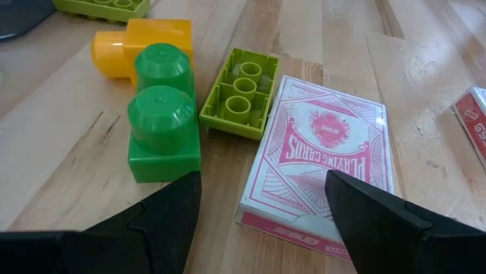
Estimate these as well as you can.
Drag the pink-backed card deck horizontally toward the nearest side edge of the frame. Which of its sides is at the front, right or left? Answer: Right
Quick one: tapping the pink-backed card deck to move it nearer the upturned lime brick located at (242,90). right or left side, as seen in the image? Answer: Right
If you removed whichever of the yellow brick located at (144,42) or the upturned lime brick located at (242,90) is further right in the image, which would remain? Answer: The yellow brick
